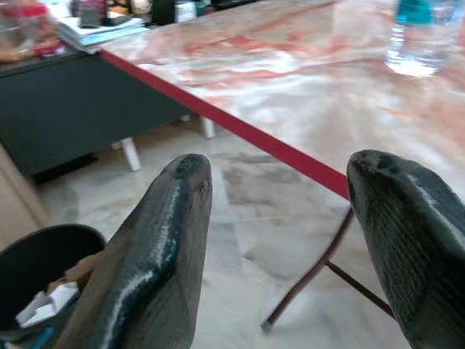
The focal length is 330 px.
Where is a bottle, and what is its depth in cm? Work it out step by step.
Position in the image: (426, 29)
Endpoints: (394, 25), (455, 39)
Apparent size = √((455 - 394)² + (39 - 25)²) = 63 px
True size ≈ 5.6 cm
Depth = focal length × true size / apparent size = 330 × 5.6 / 63 = 29.3 cm
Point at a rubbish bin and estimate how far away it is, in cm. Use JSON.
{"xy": [38, 259], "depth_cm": 85.3}
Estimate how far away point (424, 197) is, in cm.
6.4
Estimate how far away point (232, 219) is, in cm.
117.2
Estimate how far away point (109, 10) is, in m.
1.105
